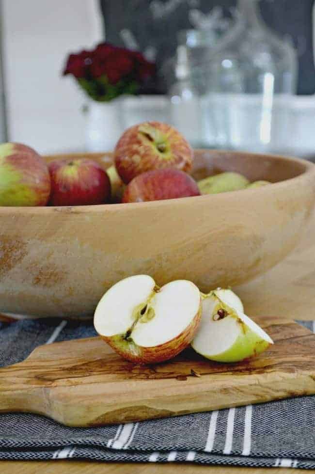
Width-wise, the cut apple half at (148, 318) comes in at 75 mm.
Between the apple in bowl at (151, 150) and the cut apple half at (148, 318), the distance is 231 mm.
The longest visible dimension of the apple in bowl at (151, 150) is 69 mm.
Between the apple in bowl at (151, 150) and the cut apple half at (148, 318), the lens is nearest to the cut apple half.
